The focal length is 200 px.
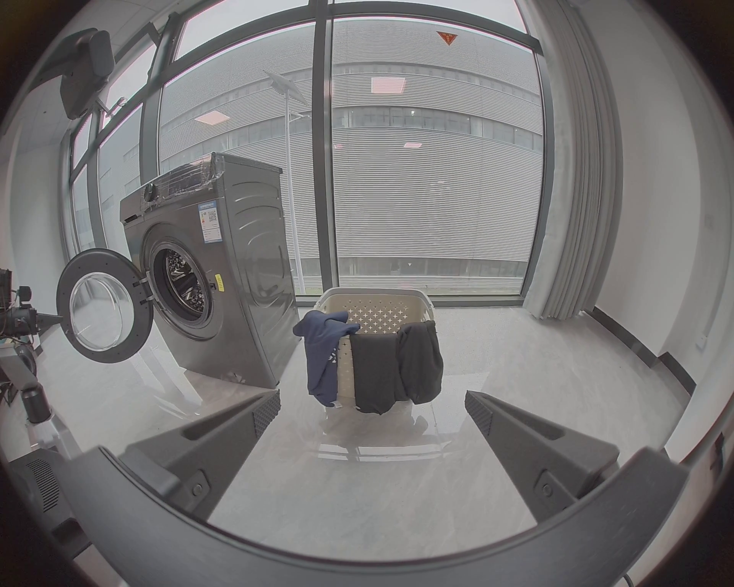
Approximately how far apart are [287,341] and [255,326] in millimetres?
269

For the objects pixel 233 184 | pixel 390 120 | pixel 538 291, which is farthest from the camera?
pixel 538 291

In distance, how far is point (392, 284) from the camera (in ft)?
4.47

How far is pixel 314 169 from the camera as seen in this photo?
2.998 ft

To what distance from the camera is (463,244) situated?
1.23 metres

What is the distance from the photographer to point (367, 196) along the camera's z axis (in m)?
1.12

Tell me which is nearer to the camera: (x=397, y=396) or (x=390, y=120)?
(x=397, y=396)

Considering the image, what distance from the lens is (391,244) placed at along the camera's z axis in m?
1.25

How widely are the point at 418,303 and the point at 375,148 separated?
3.037ft

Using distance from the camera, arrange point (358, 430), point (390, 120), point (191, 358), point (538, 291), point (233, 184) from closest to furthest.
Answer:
point (233, 184) < point (358, 430) < point (191, 358) < point (390, 120) < point (538, 291)

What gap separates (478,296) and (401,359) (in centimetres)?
111.2

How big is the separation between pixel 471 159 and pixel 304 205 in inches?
42.25

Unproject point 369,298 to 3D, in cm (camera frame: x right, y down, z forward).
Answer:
(0.8, 2.2, 77.1)

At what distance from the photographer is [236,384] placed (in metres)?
0.72

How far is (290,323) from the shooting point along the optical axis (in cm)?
88.3

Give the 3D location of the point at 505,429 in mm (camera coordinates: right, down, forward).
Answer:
(59, 59, 64)

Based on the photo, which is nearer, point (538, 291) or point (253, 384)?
point (253, 384)

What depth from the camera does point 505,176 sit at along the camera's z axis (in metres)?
1.01

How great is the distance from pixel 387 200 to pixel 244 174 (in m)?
0.83

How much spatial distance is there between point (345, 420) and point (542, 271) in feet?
4.60

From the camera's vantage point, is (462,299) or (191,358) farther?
(462,299)

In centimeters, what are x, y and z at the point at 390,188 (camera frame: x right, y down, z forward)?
(13.6, -61.9, 109.6)

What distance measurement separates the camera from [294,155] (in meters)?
0.99
